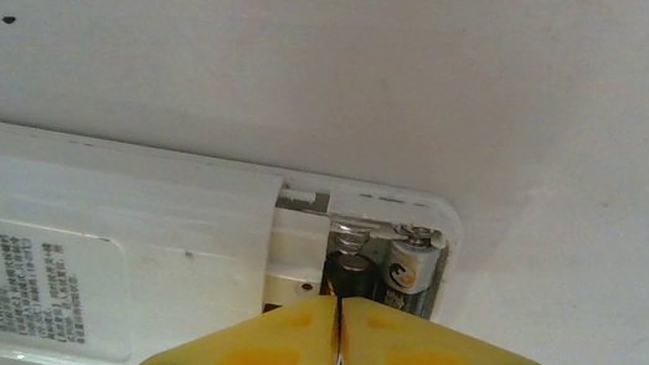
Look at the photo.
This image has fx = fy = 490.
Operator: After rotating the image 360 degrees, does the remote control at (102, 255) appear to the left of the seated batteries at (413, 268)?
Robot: Yes.
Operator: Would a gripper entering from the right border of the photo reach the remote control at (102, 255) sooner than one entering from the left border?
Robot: No.
